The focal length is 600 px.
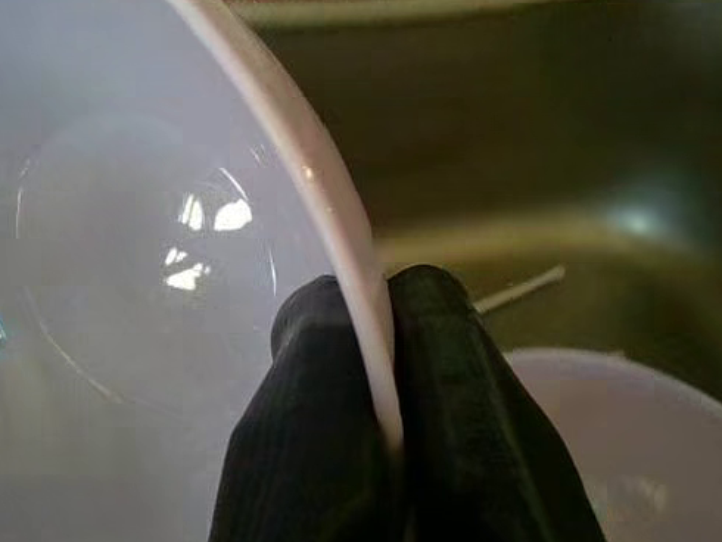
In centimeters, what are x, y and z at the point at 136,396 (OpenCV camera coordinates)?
(-5.0, 2.8, 13.0)

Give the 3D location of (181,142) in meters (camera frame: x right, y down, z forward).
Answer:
(-0.033, -0.024, 0.107)

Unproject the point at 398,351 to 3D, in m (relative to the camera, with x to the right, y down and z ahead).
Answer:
(0.004, 0.009, 0.070)

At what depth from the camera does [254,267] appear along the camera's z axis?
0.370 feet

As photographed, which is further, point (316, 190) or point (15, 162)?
point (15, 162)

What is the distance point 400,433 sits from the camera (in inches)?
2.55

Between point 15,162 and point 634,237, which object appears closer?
point 15,162

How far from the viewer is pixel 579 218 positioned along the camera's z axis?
1.000ft

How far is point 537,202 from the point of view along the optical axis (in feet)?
0.979

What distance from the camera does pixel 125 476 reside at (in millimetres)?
130

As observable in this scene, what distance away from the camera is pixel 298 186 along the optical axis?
0.060 m

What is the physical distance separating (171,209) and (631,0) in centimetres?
20.6

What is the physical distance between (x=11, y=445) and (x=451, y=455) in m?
0.118

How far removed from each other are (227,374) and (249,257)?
2.6 cm

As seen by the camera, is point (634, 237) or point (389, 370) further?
point (634, 237)

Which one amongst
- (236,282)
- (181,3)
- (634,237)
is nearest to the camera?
(181,3)

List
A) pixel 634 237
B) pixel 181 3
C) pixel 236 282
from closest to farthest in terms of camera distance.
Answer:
pixel 181 3 < pixel 236 282 < pixel 634 237

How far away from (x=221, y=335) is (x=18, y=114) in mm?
60

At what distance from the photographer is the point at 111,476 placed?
0.131 m

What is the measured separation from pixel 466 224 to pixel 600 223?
0.068 meters

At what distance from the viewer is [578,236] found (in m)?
0.308

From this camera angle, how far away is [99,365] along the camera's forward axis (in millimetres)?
131
